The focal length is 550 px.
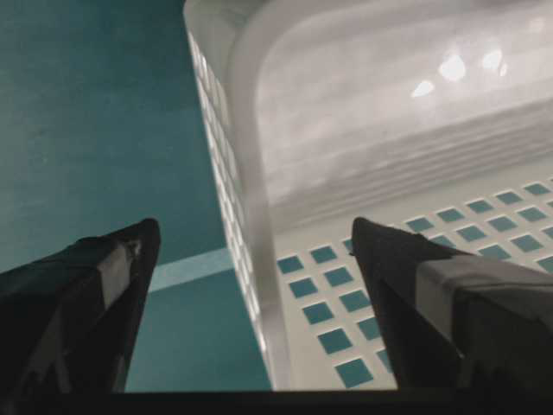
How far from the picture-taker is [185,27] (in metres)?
0.214

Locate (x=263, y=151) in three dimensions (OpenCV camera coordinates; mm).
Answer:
(-2, -23, 240)

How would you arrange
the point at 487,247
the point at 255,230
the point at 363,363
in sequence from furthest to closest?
the point at 487,247 → the point at 363,363 → the point at 255,230

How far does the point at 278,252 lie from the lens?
252 mm

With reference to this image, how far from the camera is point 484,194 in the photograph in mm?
268

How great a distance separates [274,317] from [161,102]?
117 millimetres

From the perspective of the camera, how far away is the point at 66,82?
209 millimetres

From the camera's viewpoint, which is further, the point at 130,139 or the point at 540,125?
the point at 540,125

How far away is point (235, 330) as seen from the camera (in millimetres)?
282

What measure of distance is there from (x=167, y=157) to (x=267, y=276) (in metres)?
0.114

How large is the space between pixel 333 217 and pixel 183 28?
11.1 cm

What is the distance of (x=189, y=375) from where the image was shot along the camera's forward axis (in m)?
0.285

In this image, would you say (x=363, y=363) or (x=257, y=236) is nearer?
(x=257, y=236)

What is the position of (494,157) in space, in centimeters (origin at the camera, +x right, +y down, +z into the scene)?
(11.4, -2.3, 27.8)

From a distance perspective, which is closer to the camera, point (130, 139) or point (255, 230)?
point (255, 230)

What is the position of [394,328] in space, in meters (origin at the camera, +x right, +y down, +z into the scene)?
(0.032, 0.032, 0.140)

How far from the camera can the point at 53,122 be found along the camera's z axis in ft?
0.700

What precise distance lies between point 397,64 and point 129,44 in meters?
0.114

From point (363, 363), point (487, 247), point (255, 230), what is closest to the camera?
point (255, 230)

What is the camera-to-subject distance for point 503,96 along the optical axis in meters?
0.265

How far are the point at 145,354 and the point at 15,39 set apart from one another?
0.156 metres

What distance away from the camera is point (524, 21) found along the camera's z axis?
24.8cm

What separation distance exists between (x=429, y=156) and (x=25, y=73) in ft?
0.595
